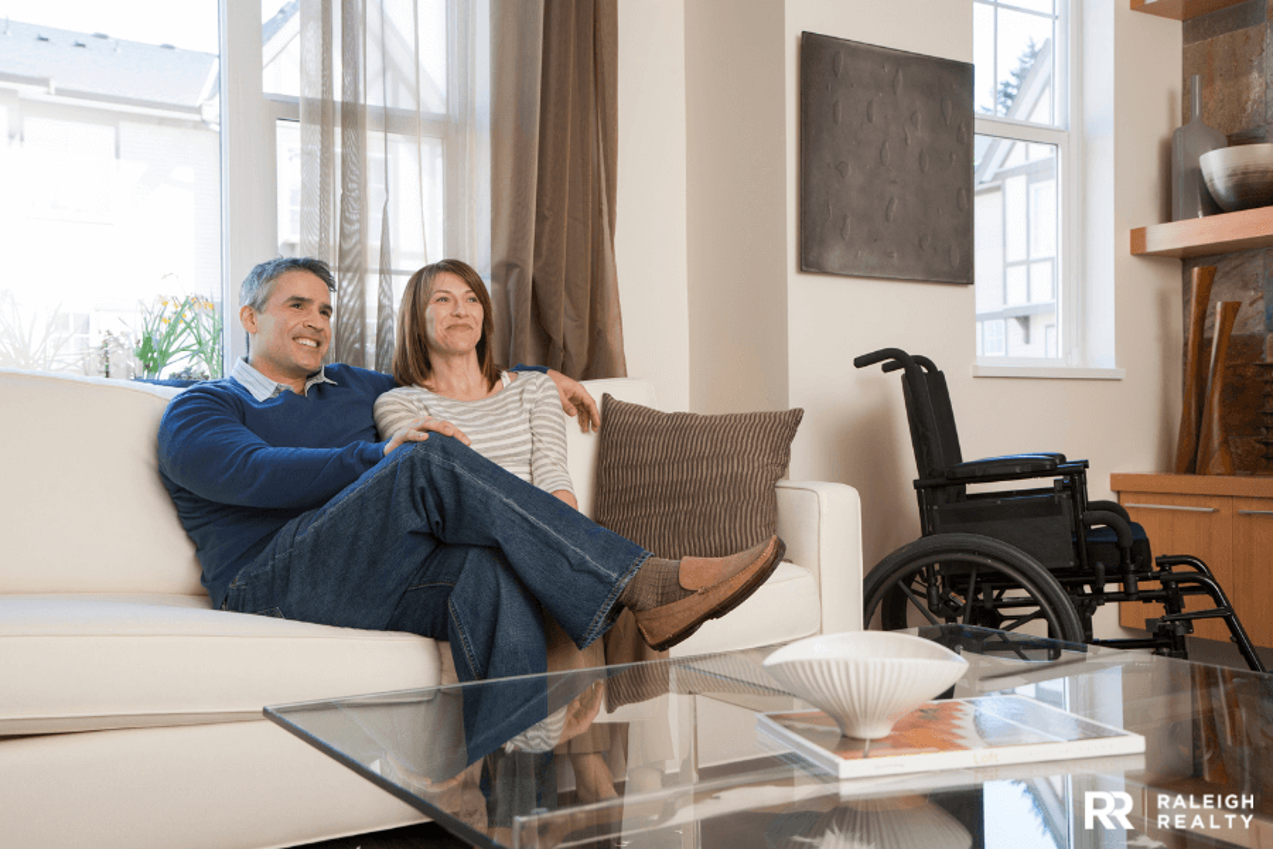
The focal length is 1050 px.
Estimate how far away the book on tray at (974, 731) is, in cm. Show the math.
Opposite edges: (805, 758), (1138, 734)
Actual size ≈ 31.7 cm
Size in pixels = sqrt((1138 - 805)^2 + (758 - 734)^2) = 334 px
Depth = focal length * actual size / size in pixels = 1050 * 31.7 / 334 = 99.7 cm
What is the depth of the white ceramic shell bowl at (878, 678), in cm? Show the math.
Opposite edges: (763, 664), (968, 664)
Actual size ≈ 18.7 cm
Size in pixels = 968 - 763 = 205 px
Depth = focal length * actual size / size in pixels = 1050 * 18.7 / 205 = 95.8 cm
